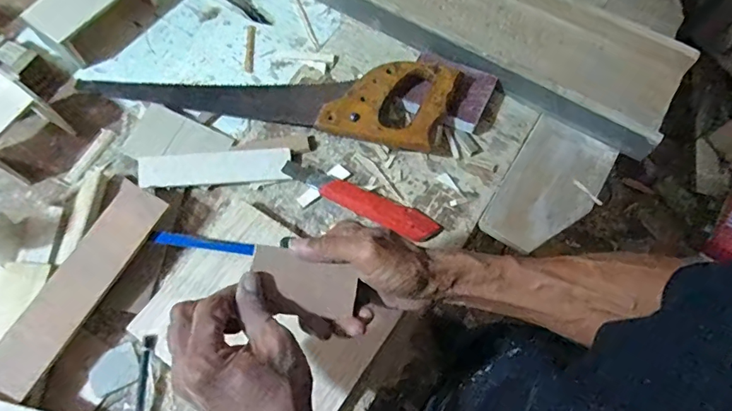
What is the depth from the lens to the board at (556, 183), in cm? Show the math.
Opposite edges: (582, 133), (513, 248)
Physical size across the line of sight ≈ 15.4 cm
Size in pixels = √((582 - 513)² + (248 - 133)²) = 134 px
Focal length ≈ 450 px
Distance from the camera = focal length × physical size / size in pixels = 450 × 15.4 / 134 = 51.7 cm
